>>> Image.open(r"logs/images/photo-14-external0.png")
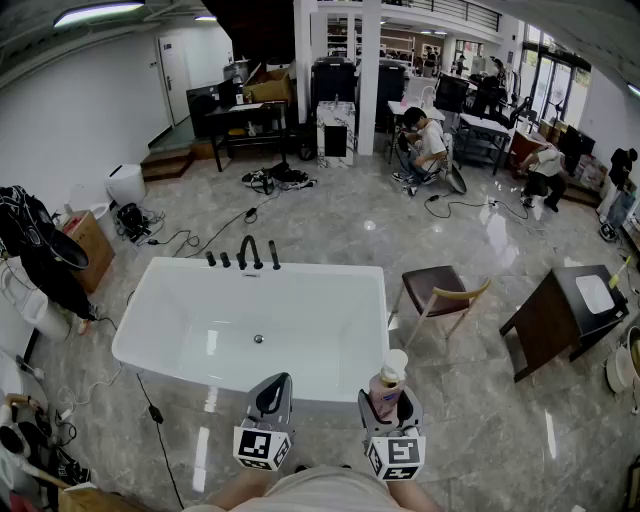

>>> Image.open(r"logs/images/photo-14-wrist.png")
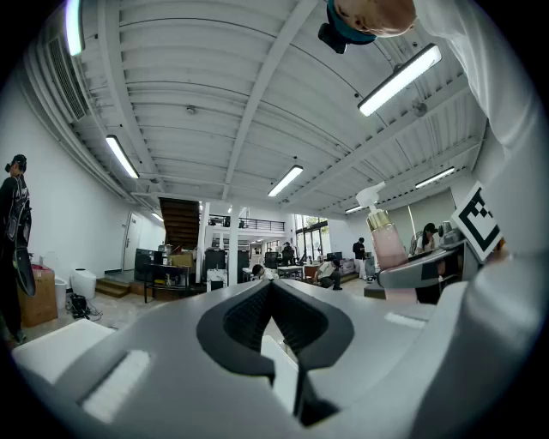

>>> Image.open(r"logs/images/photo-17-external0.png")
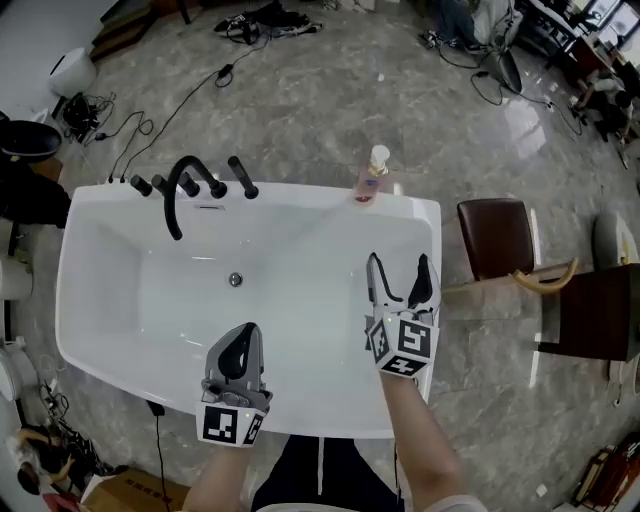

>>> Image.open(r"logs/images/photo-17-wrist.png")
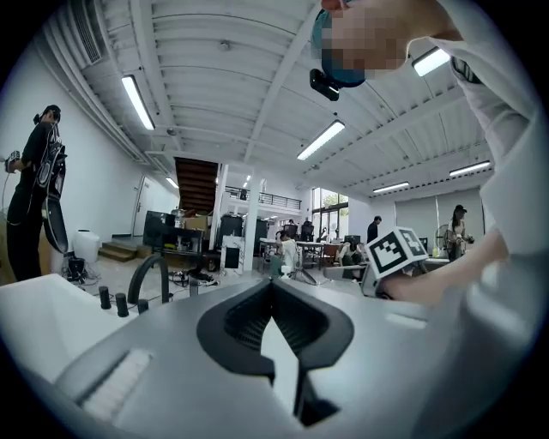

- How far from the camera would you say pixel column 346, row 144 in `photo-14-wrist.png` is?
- 1.86 metres.
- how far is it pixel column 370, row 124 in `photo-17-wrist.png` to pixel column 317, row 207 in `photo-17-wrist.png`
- 3.76 metres.
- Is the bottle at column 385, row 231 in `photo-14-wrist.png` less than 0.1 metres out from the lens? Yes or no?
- No.
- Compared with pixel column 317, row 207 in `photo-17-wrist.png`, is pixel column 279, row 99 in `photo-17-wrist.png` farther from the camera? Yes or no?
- No.
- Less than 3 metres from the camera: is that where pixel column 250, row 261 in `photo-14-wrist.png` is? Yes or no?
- No.
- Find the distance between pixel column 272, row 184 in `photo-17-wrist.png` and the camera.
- 5.45 metres.
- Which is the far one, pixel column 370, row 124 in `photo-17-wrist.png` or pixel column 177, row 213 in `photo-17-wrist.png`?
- Pixel column 177, row 213 in `photo-17-wrist.png`.
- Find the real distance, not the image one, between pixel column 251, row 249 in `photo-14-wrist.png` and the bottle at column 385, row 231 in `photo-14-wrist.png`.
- 5.98 metres.
